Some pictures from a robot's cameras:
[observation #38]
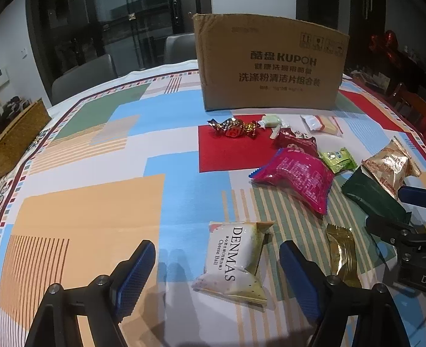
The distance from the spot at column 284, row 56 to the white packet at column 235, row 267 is 258 millimeters.
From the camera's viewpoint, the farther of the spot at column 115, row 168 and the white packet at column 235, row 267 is the spot at column 115, row 168.
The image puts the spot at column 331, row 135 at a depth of 221 millimeters.
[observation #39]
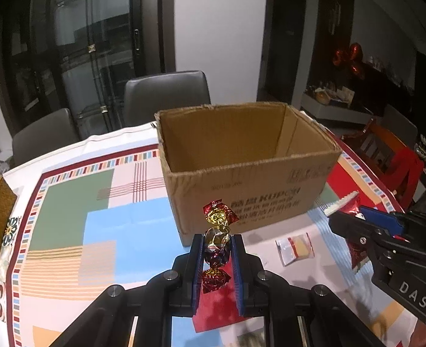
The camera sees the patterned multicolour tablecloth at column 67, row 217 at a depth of 293 millimeters.
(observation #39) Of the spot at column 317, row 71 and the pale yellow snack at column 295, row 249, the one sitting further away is the spot at column 317, row 71.
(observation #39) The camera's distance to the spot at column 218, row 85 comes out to 1208 millimeters.
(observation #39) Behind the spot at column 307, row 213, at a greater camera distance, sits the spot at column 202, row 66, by 784 millimeters.
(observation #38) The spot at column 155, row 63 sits 1262 millimeters from the camera.
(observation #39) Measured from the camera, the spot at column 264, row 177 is 194 millimeters away.
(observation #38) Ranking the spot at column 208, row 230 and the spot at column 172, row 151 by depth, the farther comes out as the spot at column 172, row 151.
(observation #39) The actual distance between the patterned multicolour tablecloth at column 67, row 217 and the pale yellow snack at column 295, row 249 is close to 429 millimeters.
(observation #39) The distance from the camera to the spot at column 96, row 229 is 277 millimeters.
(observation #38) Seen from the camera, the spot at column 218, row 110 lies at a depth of 274 millimeters.
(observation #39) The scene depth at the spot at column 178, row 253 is 254 millimeters.
